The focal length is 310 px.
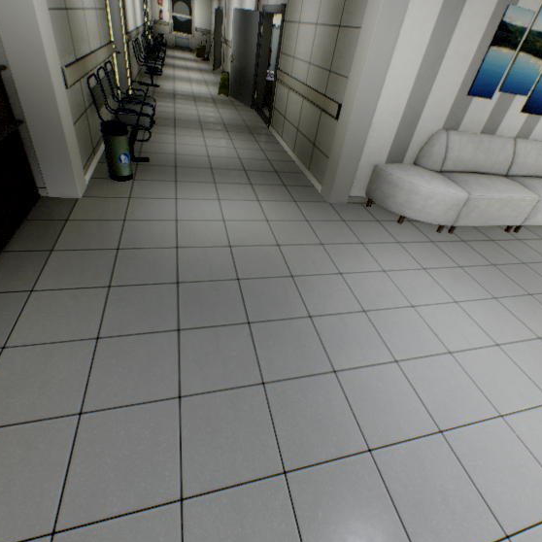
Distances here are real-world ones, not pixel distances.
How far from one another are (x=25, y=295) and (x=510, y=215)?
5288mm

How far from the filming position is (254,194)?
4087 millimetres

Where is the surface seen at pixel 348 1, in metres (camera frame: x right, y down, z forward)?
(0.91, -3.18, 3.47)

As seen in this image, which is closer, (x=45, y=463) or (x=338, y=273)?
(x=45, y=463)

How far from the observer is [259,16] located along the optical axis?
679cm

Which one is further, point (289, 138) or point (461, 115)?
point (289, 138)

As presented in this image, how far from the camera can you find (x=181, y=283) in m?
2.60

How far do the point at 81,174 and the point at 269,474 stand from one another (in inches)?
135

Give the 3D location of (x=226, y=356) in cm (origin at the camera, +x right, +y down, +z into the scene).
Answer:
(-29, 57, 212)

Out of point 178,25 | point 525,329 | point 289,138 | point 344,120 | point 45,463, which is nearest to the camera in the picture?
point 45,463

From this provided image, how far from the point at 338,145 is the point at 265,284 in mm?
2217

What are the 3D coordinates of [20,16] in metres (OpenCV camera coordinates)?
(-1.95, -2.00, 2.41)

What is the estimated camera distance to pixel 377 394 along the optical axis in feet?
6.71

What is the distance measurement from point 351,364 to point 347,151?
2.70m

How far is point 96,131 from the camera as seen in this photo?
166 inches

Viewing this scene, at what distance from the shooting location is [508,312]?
2.90 meters

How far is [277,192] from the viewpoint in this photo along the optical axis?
4.24m

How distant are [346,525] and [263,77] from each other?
854 cm

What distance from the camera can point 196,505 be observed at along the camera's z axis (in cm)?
149

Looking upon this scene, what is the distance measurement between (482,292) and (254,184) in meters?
3.06

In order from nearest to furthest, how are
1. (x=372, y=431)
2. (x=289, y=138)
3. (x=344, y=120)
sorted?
(x=372, y=431) < (x=344, y=120) < (x=289, y=138)

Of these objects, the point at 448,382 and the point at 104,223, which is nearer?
the point at 448,382

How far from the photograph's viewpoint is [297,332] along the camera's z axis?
2359 mm
